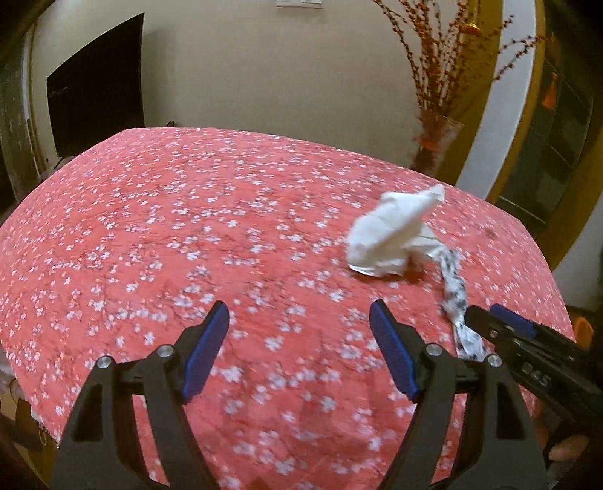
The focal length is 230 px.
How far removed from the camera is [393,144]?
2.607ft

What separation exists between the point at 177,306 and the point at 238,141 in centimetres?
35.4

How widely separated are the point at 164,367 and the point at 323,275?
15.8 cm

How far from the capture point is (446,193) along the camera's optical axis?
1.247 ft

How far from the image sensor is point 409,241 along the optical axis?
0.648 feet

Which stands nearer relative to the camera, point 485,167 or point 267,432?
point 267,432

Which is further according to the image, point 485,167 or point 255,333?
point 485,167

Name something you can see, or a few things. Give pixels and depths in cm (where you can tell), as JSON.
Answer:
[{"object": "black flat screen", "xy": [98, 106]}, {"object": "napkin", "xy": [395, 236], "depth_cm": 19.0}, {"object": "wrapper", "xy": [457, 301], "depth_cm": 17.0}]

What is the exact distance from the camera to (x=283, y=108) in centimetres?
78.1

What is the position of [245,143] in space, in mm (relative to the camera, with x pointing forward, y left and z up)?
(404, 105, 197)

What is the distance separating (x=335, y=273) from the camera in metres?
0.206

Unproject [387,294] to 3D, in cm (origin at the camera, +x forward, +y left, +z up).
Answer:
(19.5, -7.9, -4.3)

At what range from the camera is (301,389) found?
131 millimetres

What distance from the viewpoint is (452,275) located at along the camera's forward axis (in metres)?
0.200

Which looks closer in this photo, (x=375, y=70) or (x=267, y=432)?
(x=267, y=432)

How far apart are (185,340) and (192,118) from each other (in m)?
1.093

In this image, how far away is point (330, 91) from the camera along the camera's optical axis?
703mm

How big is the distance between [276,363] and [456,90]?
597mm
